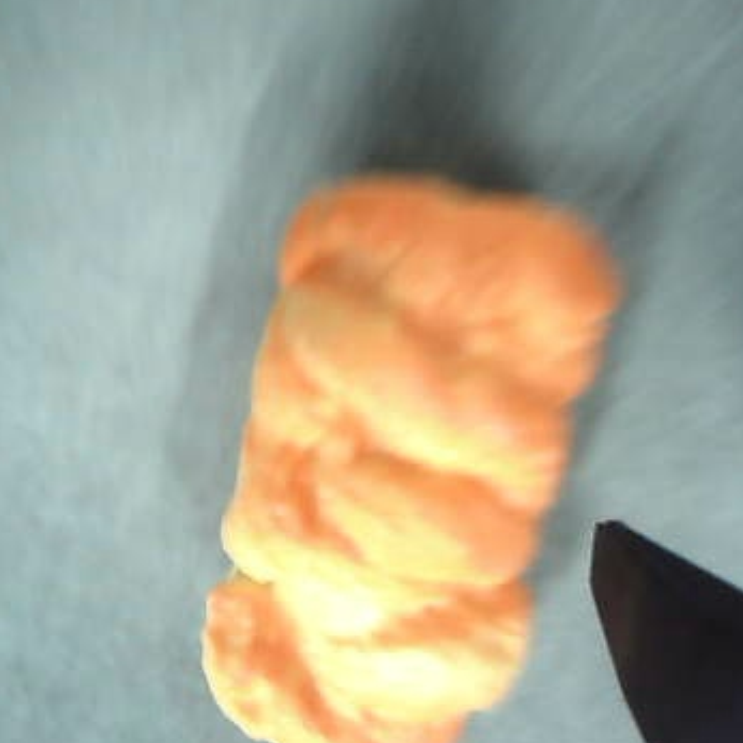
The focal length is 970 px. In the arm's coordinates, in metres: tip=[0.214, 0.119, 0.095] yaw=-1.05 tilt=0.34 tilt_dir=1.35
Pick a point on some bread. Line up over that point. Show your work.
Bread: at (411, 467)
Where the gripper would land: (299, 468)
Offset right in the image ≈ 0.018 m
Offset up in the image ≈ 0.002 m
Image right, in the arm's axes = (cos(yaw), sin(yaw)) = (cos(-1.05), sin(-1.05)) = (0.498, -0.867)
Image up, in the arm's axes = (-sin(yaw), cos(yaw)) = (0.867, 0.498)
Move = offset right × image right + offset up × image up = 0.018 × (0.498, -0.867) + 0.002 × (0.867, 0.498) = (0.011, -0.015) m
Goal = tip + move = (0.214, 0.119) + (0.011, -0.015) = (0.225, 0.104) m
Distance to move = √(0.011² + (-0.015)²) = 0.019 m
Lined up already (within 0.02 m)? 0.019 < 0.02, so yes
